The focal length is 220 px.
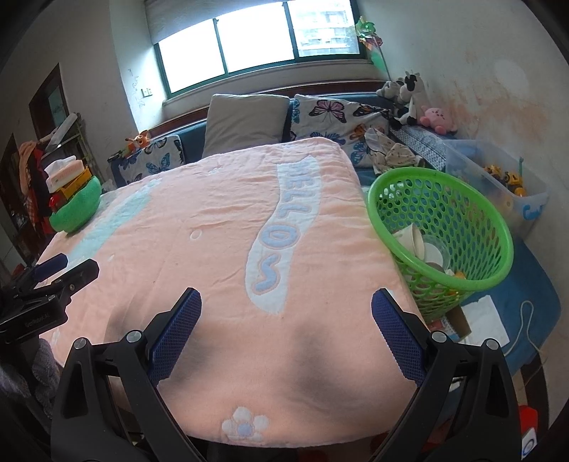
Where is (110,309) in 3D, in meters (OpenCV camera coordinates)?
(-0.272, 0.125, 0.240)

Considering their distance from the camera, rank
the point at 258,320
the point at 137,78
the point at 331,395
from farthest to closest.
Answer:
the point at 137,78 → the point at 258,320 → the point at 331,395

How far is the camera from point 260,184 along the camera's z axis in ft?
1.457

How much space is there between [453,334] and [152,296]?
22.31 inches

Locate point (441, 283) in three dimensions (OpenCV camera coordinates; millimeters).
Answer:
(170, 60, 191)

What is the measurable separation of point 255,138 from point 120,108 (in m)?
1.247

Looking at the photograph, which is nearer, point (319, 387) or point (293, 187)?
point (319, 387)

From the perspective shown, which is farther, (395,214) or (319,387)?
(395,214)

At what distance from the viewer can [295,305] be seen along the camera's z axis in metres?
0.220

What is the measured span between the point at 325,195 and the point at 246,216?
138mm

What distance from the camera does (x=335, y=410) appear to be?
0.423 feet

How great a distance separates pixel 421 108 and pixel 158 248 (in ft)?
4.428

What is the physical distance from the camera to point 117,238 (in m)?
0.406

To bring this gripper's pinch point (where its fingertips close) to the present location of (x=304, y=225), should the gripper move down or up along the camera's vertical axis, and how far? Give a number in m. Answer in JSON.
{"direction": "up", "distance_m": 0.042}

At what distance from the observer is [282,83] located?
65.42 inches

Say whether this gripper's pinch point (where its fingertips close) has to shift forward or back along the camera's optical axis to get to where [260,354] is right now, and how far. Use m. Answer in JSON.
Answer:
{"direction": "forward", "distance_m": 0.052}

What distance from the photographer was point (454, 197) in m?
0.340

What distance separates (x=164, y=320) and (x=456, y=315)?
0.513 metres

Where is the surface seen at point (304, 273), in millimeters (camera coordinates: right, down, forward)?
(21, 51, 250)

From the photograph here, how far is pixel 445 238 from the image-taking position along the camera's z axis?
1.270 ft

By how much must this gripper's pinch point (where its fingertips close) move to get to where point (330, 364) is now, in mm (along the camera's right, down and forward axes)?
(38, 82, 34)

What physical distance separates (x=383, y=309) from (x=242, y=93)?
6.922 ft

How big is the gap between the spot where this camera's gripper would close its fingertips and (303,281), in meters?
0.116

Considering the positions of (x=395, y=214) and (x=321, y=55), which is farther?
(x=321, y=55)

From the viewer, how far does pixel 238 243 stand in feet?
1.026

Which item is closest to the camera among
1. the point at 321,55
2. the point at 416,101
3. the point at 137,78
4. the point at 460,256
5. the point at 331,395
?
the point at 331,395

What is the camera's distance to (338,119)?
1.113m
